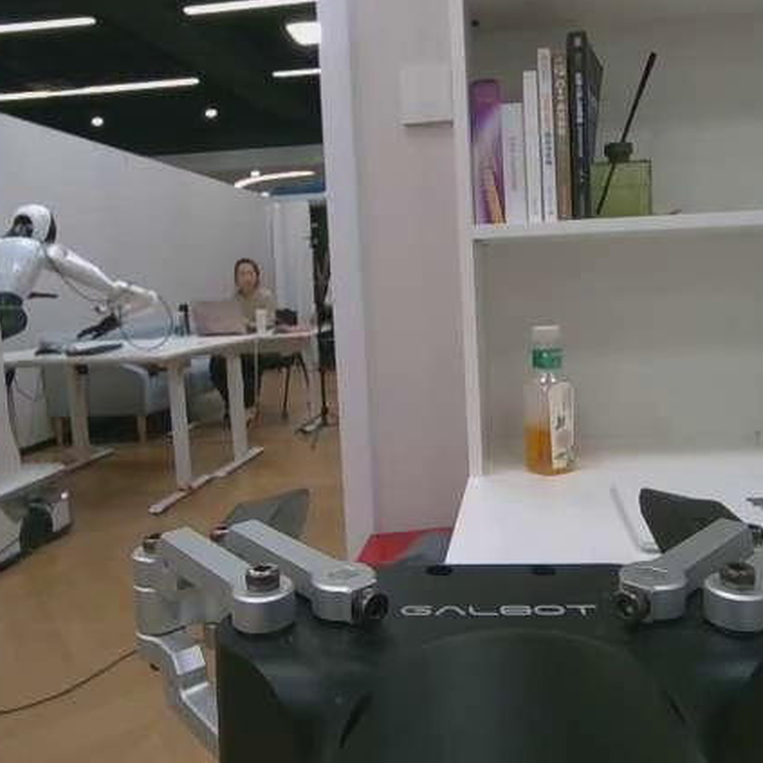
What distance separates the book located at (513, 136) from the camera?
989 millimeters
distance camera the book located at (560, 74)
970 millimeters
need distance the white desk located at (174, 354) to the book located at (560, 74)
2800 millimeters
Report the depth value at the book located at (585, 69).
971 millimeters
